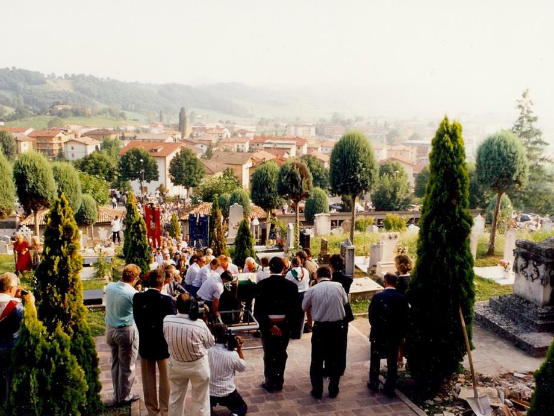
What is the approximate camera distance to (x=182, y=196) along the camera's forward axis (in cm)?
7035

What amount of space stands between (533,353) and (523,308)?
4.06ft

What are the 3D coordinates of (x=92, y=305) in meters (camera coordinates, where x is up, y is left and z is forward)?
(-1.94, 3.66, 9.36)

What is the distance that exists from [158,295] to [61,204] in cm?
136

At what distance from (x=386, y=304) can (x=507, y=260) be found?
9956mm

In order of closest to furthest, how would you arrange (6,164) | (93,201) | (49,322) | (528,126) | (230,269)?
(49,322) → (230,269) → (6,164) → (93,201) → (528,126)

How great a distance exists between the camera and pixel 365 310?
9.39 meters

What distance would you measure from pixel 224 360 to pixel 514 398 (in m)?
3.81

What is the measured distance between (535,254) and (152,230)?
9.93m

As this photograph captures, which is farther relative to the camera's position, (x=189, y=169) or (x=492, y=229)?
(x=189, y=169)

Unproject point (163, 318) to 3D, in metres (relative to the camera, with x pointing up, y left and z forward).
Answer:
(-1.17, 1.20, 5.01)

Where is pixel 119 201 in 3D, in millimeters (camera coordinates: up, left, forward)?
(807, 20123, 60339)

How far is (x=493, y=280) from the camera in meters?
12.2

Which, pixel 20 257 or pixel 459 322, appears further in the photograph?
pixel 20 257

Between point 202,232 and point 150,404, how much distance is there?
37.0 ft

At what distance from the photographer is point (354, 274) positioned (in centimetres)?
1265

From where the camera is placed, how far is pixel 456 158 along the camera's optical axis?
5.98 meters

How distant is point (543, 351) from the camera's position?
7347 mm

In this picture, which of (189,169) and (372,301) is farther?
(189,169)

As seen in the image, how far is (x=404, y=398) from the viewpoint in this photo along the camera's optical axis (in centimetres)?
574

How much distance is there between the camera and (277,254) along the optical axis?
13.8m

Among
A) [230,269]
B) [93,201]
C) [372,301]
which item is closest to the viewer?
[372,301]

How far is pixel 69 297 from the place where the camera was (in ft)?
15.3
